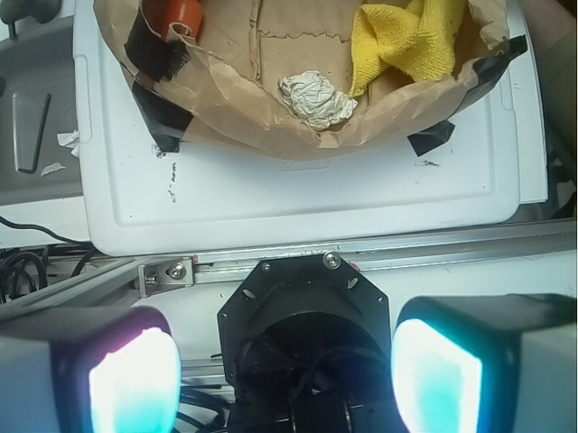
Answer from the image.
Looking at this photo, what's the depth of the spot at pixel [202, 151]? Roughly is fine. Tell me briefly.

Roughly 10 inches from the viewpoint.

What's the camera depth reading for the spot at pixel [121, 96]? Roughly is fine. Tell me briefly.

About 10 inches from the camera.

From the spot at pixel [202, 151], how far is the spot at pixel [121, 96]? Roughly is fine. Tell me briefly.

4 inches

